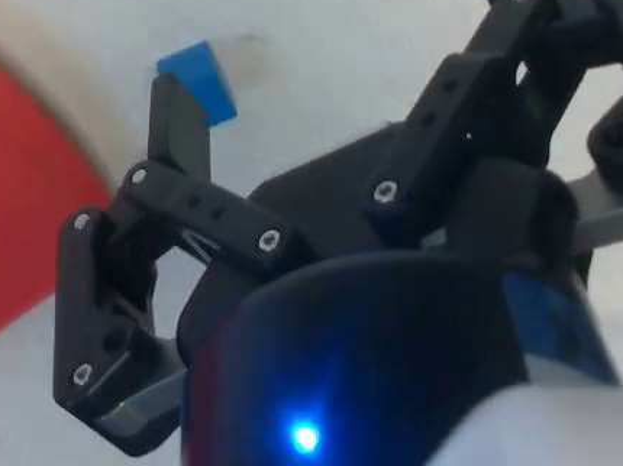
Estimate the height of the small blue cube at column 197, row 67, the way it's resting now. It stands 1.3 inches high.
